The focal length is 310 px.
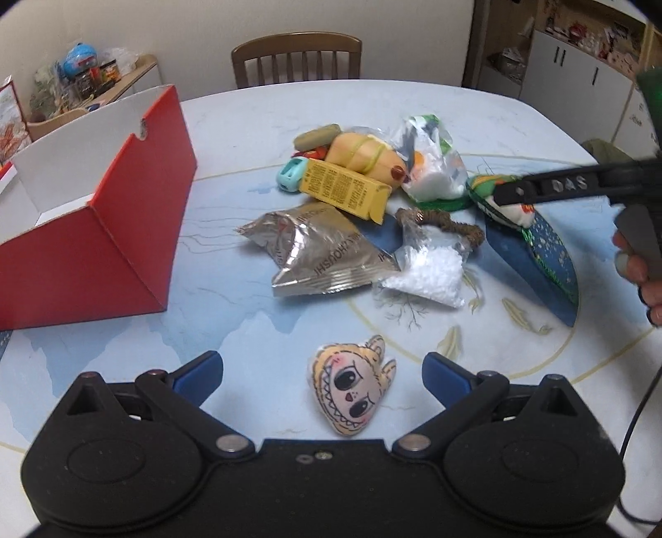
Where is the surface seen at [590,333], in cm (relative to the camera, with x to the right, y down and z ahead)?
(23.8, 4.5, 20.2)

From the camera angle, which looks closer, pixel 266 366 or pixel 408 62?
pixel 266 366

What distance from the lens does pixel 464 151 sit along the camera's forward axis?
39.0cm

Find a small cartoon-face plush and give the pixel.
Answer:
[352,389]

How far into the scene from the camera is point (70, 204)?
0.29m

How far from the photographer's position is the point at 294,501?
0.04m

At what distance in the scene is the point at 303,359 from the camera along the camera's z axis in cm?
19.4

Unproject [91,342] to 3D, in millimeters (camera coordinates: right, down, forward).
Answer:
(-179, 44, 182)

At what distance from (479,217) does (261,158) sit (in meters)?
0.24

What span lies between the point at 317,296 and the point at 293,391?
71 millimetres

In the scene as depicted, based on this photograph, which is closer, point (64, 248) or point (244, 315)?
point (64, 248)

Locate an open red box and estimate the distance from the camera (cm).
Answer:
(104, 224), 13.0 cm

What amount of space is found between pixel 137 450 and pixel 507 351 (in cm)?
22.8

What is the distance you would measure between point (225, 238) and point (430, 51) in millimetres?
1175

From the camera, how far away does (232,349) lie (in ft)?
0.63

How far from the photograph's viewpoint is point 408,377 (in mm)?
186

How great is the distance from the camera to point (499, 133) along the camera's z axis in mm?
459

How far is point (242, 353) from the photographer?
192mm
